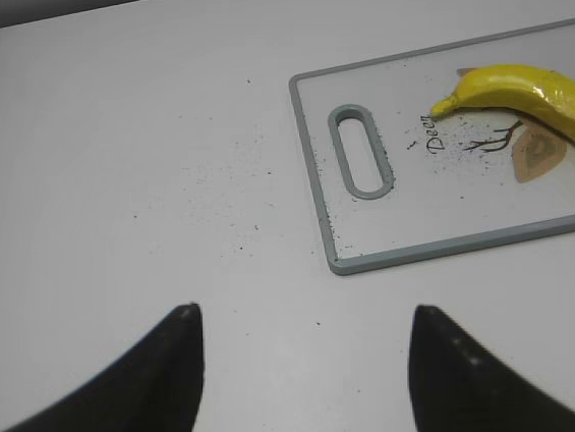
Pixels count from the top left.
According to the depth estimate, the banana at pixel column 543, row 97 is 39.5cm from the camera.
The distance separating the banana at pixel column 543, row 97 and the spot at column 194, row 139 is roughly 30.1cm.
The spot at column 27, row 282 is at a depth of 40.2cm.
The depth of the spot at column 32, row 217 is 44.1cm.
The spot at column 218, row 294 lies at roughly 37.2cm from the camera.
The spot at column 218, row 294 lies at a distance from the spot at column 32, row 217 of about 19.2cm.
